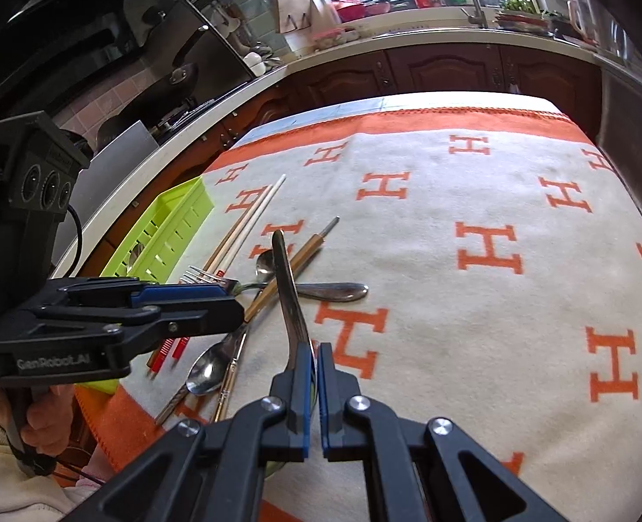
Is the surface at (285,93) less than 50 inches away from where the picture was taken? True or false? true
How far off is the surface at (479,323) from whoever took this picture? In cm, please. 12.6 centimeters
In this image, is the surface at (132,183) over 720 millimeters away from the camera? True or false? false
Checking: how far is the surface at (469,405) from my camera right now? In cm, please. 10.0 centimeters
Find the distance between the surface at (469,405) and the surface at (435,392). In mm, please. 20 millimeters
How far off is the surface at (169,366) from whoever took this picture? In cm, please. 18.4 centimeters
